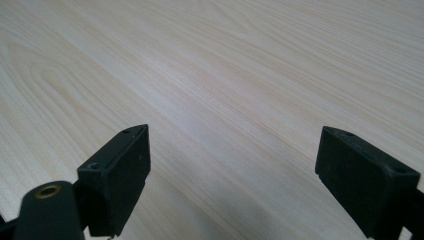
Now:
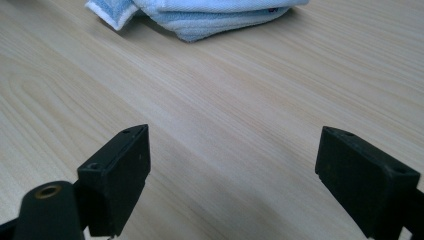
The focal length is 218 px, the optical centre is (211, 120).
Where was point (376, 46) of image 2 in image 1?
[371, 51]
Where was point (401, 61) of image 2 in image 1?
[393, 66]
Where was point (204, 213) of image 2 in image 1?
[201, 192]
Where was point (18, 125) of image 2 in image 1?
[37, 108]
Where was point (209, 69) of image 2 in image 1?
[212, 66]
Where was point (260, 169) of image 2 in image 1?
[255, 157]
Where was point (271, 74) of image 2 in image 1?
[270, 73]
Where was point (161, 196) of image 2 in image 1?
[163, 176]
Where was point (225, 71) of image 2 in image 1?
[227, 68]
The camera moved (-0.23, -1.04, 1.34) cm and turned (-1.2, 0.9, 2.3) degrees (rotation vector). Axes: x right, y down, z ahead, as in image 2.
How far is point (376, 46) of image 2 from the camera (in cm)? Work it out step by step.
In image 1: (371, 51)
Lens distortion: small
Corrected for the turn = (371, 51) rotated by (1.2, -0.9, -2.3) degrees = (364, 40)
Disparity in x = 364 − 376 = -12 px
Pixels from centre = 364 − 211 = 153 px
Depth = (focal length × move right − pixels from centre × move ahead) ÷ disparity = (218 × (-0.23) − 153 × 1.34) ÷ (-12) = (-50.14 − 205.02) ÷ (-12) = -255.16 ÷ (-12) = 21.3 cm
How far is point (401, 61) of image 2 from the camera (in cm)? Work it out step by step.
In image 1: (393, 66)
Lens distortion: small
Corrected for the turn = (393, 66) rotated by (1.2, -0.9, -2.3) degrees = (386, 55)
Disparity in x = 386 − 401 = -15 px
Pixels from centre = 386 − 211 = 175 px
Depth = (focal length × move right − pixels from centre × move ahead) ÷ disparity = (218 × (-0.23) − 175 × 1.34) ÷ (-15) = (-50.14 − 234.5) ÷ (-15) = -284.64 ÷ (-15) = 19.0 cm
